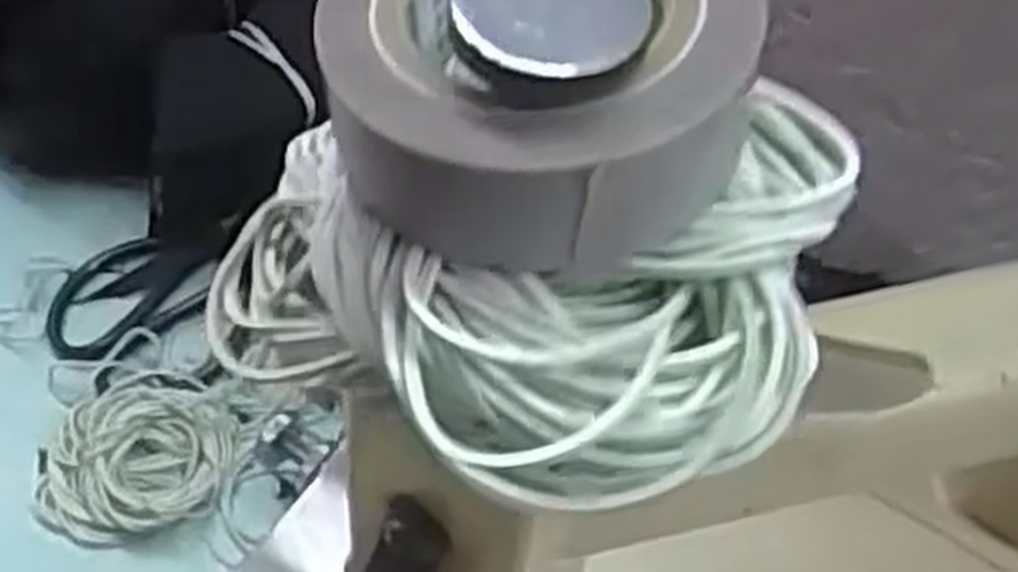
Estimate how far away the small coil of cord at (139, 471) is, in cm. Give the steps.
Endpoints: (37, 460), (245, 460)
True span ≈ 8.7 cm
Span in pixels = 245 - 37 = 208 px
Focal length ≈ 1240 px
Depth = focal length × true span / span in pixels = 1240 × 8.7 / 208 = 51.9 cm
